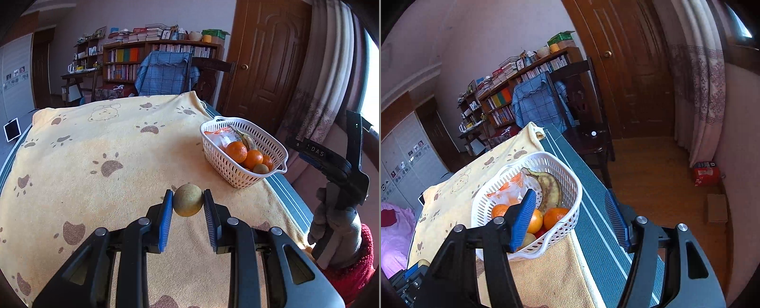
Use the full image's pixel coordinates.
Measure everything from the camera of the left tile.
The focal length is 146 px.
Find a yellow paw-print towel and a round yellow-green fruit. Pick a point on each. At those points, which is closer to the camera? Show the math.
Yellow paw-print towel: at (107, 147), depth ~ 28.1 cm
Round yellow-green fruit: at (188, 200), depth ~ 11.1 cm
Compare the depths: 11.1 < 28.1
Closer: round yellow-green fruit
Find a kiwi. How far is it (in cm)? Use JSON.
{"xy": [260, 169], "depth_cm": 23.5}
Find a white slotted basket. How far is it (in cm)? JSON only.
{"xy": [227, 165], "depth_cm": 23.1}
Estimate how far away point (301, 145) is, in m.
0.18
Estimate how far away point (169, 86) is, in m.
1.26
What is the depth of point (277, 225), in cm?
20.5
